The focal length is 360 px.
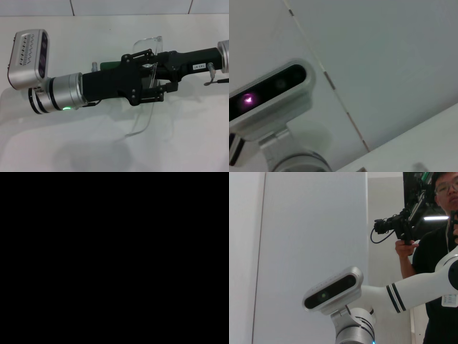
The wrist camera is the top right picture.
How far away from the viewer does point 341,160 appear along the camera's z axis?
83.1 cm

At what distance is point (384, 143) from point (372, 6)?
0.315 meters

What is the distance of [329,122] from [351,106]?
0.198ft

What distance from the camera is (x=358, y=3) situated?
0.761 metres

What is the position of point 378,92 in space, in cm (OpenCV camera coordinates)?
(8.1, 1.4, 80.9)

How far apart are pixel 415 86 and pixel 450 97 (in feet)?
0.309

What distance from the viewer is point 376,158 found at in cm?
76.9

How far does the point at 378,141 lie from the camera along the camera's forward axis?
2.736 feet

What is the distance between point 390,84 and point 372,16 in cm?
15.7

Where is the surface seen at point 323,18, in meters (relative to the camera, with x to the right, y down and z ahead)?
(-0.042, -0.142, 0.758)

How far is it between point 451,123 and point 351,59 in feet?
0.842

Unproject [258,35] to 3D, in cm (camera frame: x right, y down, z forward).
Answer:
(-17.5, -10.3, 74.9)

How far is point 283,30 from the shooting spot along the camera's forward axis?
0.753 m

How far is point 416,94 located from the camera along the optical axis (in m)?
0.823

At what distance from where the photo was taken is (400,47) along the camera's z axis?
2.606 feet

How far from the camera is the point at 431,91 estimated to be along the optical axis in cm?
82.8

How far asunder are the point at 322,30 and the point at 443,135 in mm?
334

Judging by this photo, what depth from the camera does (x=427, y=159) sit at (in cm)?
66.4
